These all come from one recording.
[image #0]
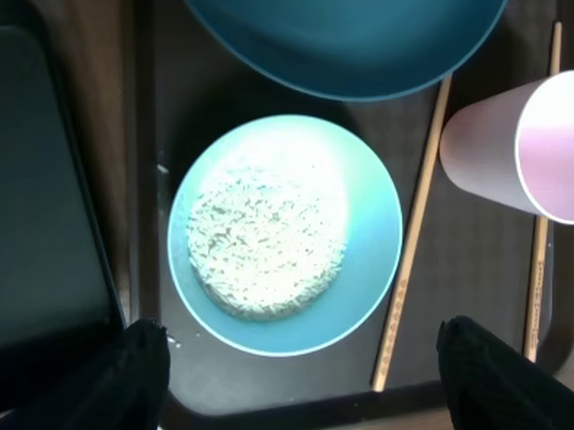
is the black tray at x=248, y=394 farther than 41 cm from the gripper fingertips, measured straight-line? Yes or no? no
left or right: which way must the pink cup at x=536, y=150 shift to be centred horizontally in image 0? left
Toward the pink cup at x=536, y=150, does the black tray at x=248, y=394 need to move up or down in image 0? up
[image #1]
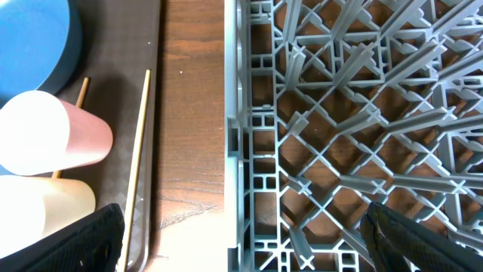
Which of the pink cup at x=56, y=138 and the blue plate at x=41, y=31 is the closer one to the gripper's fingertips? the pink cup
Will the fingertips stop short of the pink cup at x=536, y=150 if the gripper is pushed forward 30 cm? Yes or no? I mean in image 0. no
